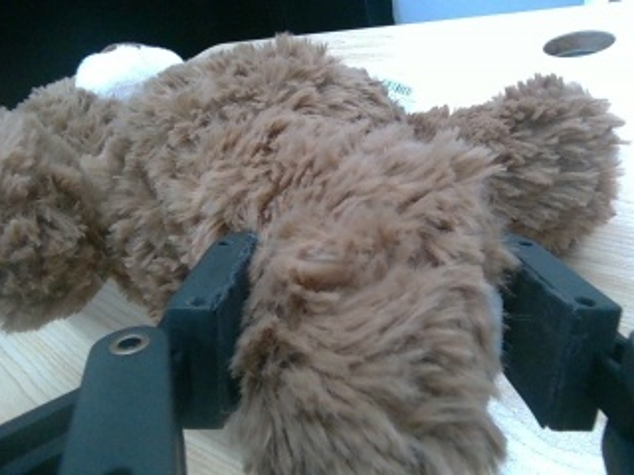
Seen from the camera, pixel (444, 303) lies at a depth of 7.3 cm.
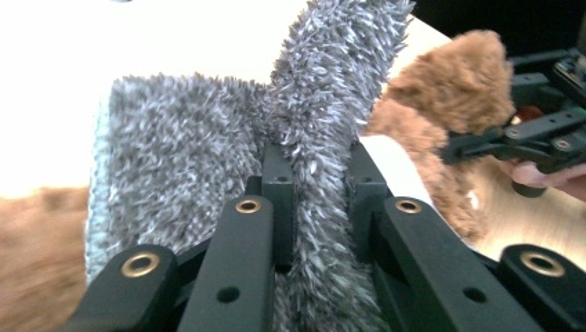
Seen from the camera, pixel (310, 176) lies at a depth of 8.9 cm.
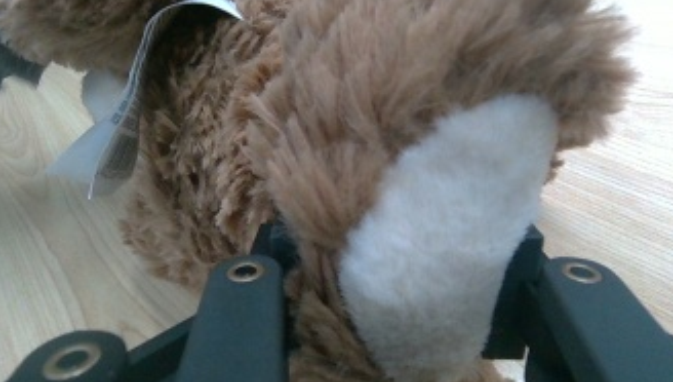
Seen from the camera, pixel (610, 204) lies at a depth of 19.3 cm.
